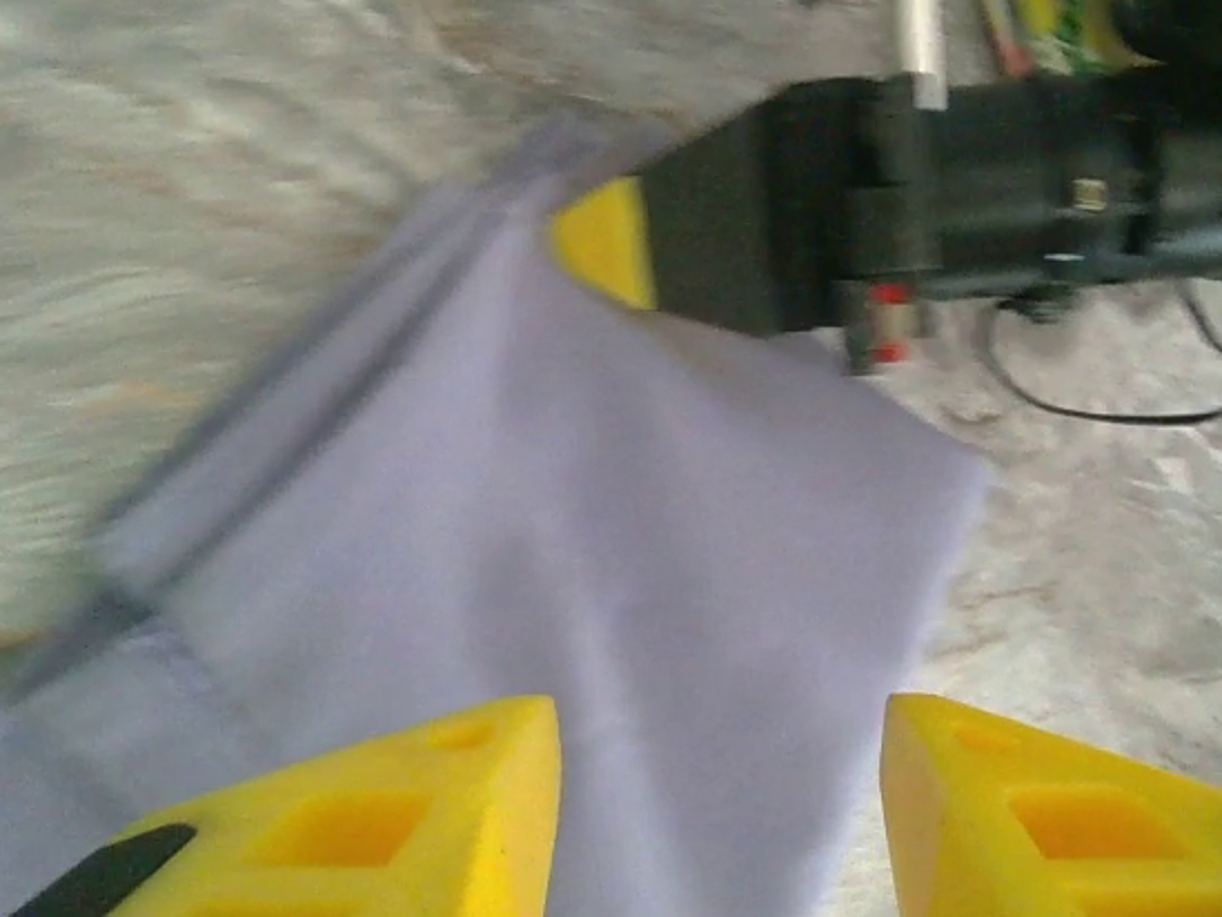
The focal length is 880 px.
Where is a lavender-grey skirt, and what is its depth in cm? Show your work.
Location: (653, 548)
Opposite edges: (108, 518), (960, 548)
Apparent size = √((960 − 108)² + (548 − 518)²) = 853 px
Actual size ≈ 23.7 cm
Distance = focal length × actual size ÷ apparent size = 880 × 23.7 ÷ 853 = 24.5 cm
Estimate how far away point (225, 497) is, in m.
0.200
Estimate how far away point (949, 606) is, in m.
0.333
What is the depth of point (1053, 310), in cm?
24.5
